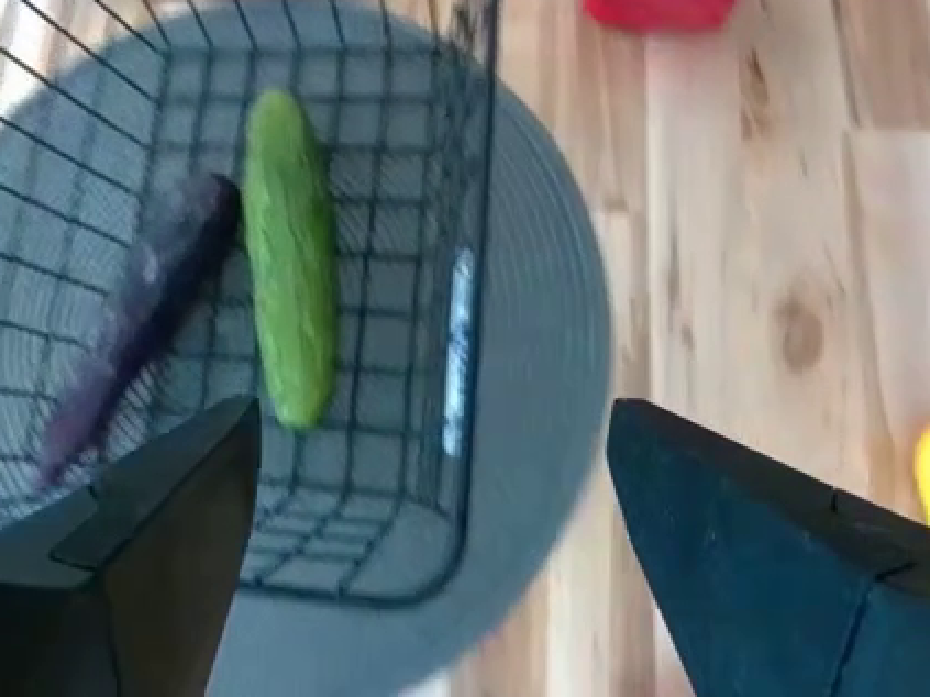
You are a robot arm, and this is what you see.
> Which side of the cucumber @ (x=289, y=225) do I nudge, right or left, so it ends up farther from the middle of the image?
Right
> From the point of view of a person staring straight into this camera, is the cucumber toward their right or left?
Right
